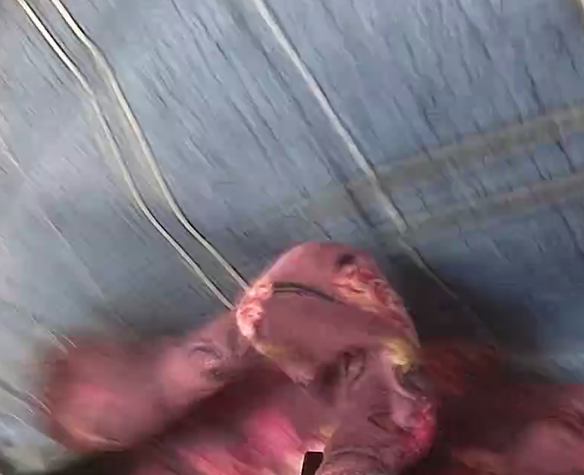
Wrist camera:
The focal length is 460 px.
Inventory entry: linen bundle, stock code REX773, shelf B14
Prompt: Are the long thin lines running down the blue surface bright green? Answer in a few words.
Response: No, they are whitish

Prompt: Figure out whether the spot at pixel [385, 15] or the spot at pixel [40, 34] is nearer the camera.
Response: spot at pixel [385, 15]

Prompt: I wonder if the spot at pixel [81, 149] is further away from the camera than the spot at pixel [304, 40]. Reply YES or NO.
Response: YES

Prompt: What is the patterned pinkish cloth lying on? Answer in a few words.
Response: A blue striped surface

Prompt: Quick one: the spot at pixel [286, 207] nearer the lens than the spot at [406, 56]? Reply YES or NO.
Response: NO

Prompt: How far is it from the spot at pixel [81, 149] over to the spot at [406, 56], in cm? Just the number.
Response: 13.0

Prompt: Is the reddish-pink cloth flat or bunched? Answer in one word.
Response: Bunched

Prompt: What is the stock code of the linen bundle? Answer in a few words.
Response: REX773

